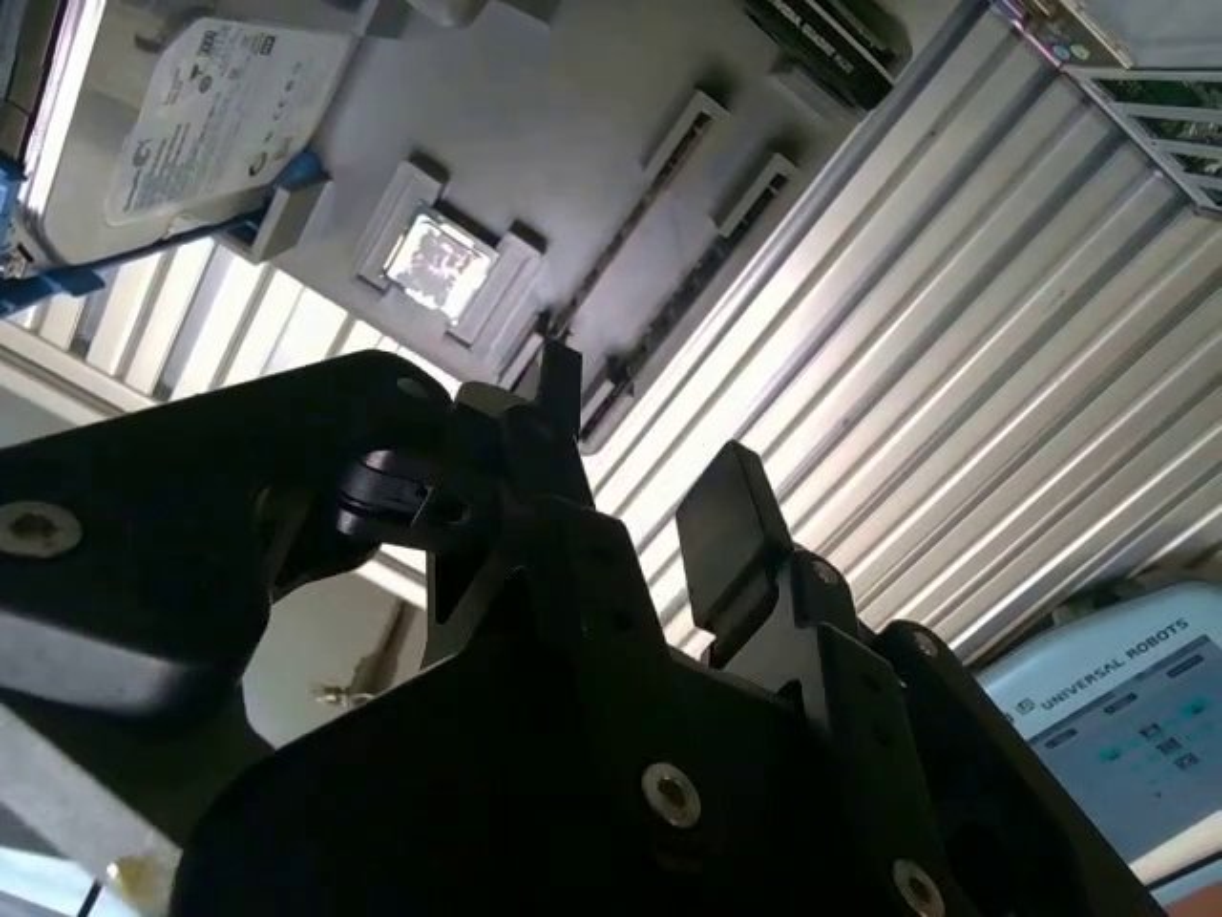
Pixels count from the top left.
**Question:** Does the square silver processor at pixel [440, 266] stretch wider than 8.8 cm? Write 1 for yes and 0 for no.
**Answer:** 0

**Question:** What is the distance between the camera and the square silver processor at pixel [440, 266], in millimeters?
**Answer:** The depth is 304 mm.

